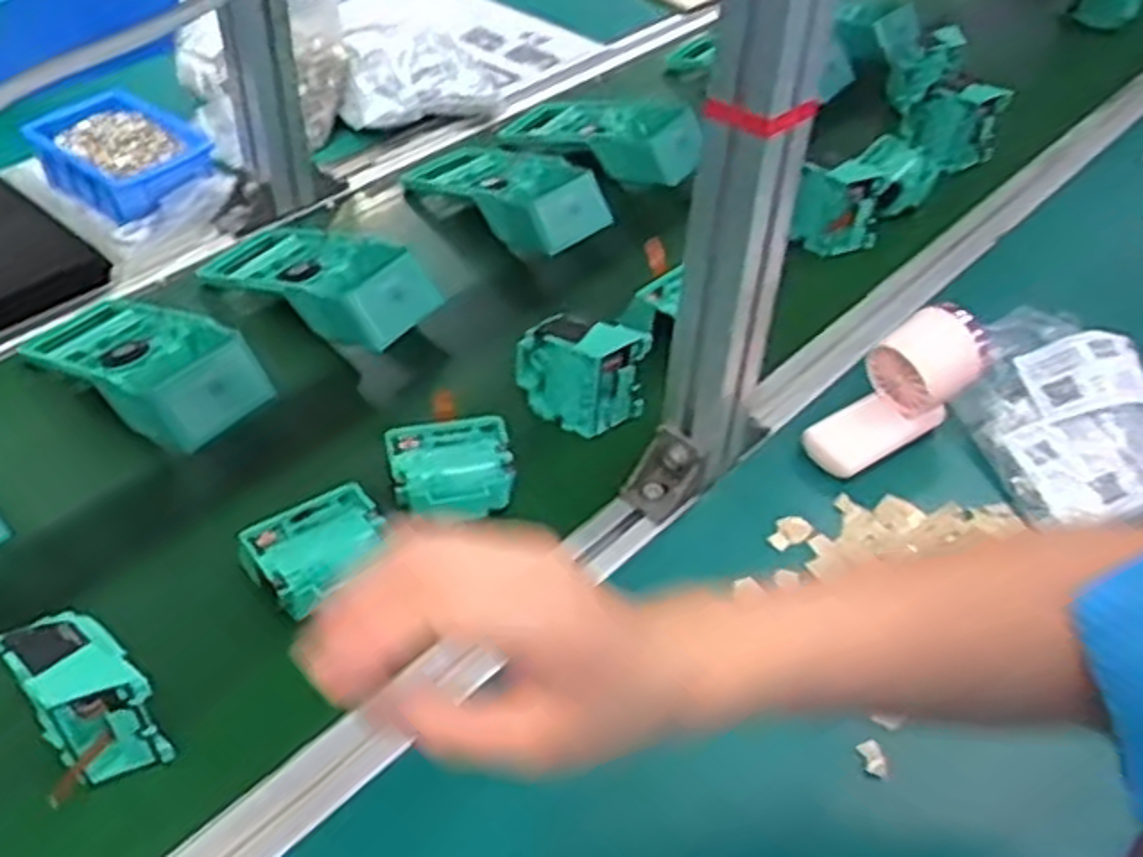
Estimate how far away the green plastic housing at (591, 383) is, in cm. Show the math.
Edges: (515, 349), (650, 349)
Actual span ≈ 9.1 cm
Span in the image = 650 - 515 = 135 px
Focal length ≈ 1090 px
Depth = focal length × actual span / span in the image = 1090 × 9.1 / 135 = 73.5 cm
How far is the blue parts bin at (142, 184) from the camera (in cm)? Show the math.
Edges: (56, 188), (183, 118)
Actual span ≈ 11.9 cm
Span in the image = √((183 - 56)² + (188 - 118)²) = 145 px
Depth = focal length × actual span / span in the image = 1090 × 11.9 / 145 = 89.5 cm
